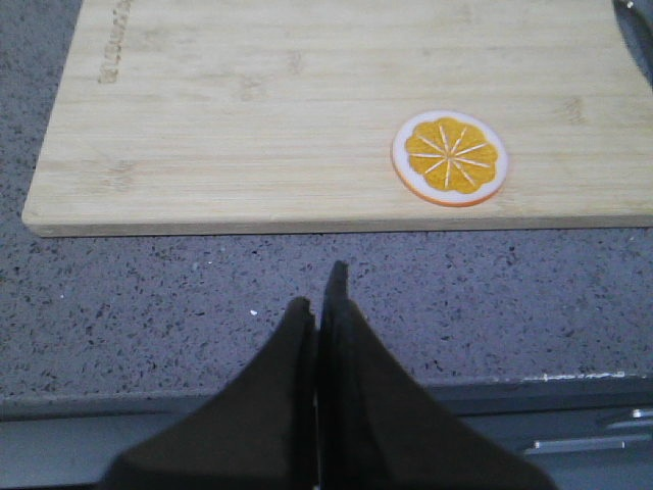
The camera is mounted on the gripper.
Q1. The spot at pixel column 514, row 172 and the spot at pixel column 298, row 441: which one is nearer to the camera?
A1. It's the spot at pixel column 298, row 441.

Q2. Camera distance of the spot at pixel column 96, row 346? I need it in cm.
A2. Its depth is about 22.6 centimetres.

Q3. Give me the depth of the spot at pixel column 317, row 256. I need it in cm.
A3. About 24.8 centimetres.

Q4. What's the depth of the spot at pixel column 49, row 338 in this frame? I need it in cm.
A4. Around 22.7 centimetres.

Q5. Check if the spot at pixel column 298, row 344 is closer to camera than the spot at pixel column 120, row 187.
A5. Yes.

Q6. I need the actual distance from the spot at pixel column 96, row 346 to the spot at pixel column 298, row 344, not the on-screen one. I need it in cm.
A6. Estimated: 16.5 centimetres.

